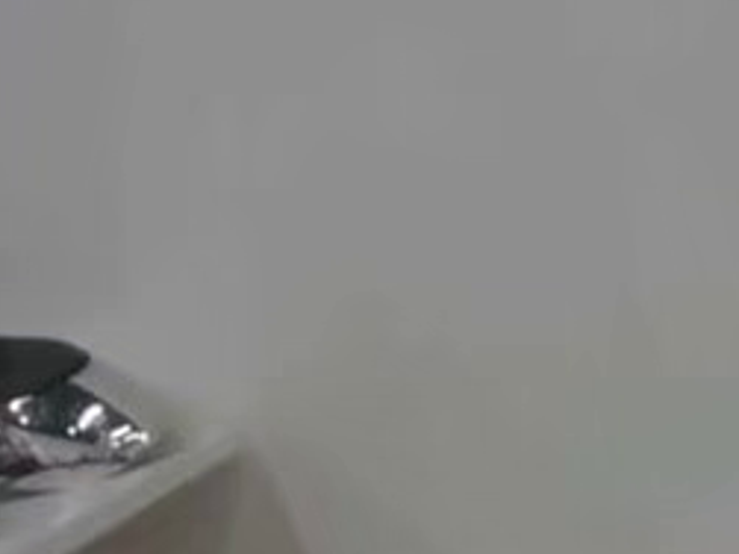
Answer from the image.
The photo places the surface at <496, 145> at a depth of 66.6 centimeters.
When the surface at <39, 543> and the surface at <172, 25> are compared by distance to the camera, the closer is the surface at <39, 543>.
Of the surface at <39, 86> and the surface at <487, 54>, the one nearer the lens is the surface at <487, 54>.
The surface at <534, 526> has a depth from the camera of 68.4 centimeters.
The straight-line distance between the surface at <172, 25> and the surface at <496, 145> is 24.5 centimeters.
